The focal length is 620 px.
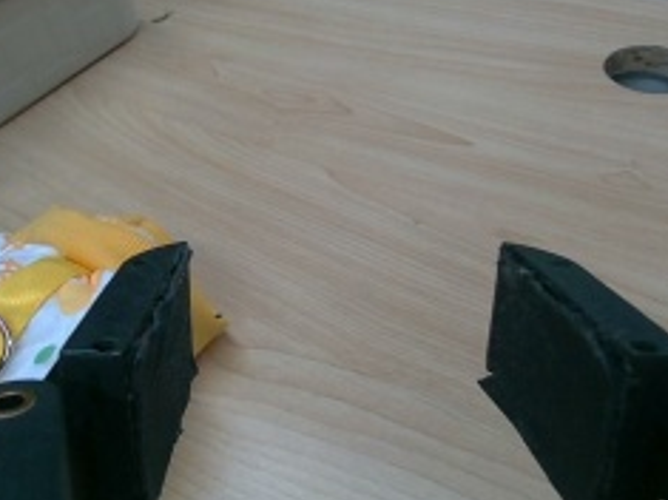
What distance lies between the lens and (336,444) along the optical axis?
21.7cm

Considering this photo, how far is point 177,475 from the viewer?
0.213 meters

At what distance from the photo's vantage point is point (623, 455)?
0.243 ft

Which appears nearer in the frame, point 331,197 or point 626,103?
point 331,197

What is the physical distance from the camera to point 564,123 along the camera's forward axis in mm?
326

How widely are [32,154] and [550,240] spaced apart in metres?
0.285

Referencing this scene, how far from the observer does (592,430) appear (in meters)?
0.077

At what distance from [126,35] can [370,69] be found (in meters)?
0.180

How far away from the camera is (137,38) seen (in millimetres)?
434

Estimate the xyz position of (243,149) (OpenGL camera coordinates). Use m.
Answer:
(-0.050, 0.055, -0.336)

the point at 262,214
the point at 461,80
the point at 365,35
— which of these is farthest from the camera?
the point at 365,35

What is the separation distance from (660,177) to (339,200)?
0.483 feet

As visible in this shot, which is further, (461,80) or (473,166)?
(461,80)

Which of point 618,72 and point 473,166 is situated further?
point 618,72

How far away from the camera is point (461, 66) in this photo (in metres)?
0.369

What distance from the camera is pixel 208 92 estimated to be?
1.237 ft

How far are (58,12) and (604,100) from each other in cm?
32.2

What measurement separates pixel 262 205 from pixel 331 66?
12.7cm

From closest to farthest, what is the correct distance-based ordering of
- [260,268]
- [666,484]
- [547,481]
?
[666,484] < [547,481] < [260,268]

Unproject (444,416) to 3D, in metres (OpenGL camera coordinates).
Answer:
(0.039, -0.059, -0.221)

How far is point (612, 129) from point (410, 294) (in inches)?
5.73

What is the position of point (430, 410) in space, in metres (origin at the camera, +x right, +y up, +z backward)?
(0.034, -0.057, -0.223)

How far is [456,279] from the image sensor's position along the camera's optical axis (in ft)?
0.860
